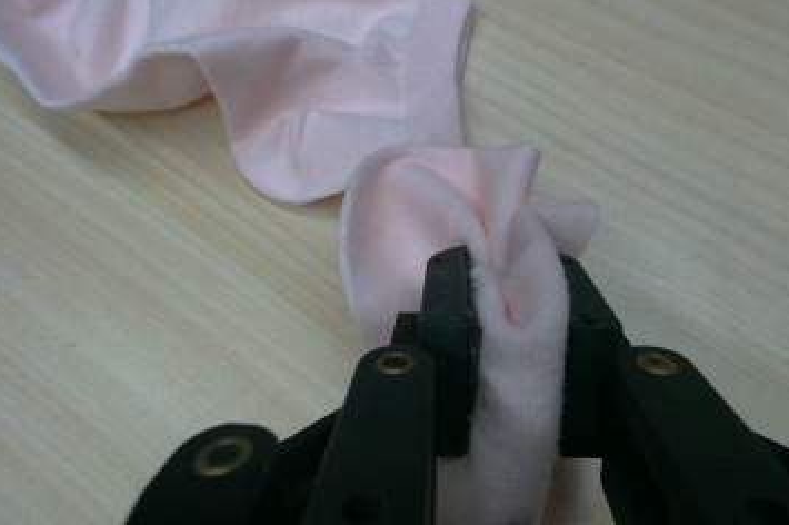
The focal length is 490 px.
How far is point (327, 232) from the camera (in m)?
0.15
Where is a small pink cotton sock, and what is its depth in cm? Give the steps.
Position in the image: (327, 67)
Endpoints: (34, 96), (456, 96)
Span in the image = 456 - 34 = 422 px
True span ~ 12.8 cm
Depth = focal length * true span / span in the image = 490 * 12.8 / 422 = 14.9 cm
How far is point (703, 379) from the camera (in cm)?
6.8
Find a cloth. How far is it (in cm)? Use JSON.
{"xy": [432, 199], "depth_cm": 11.5}
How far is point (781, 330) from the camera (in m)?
0.14
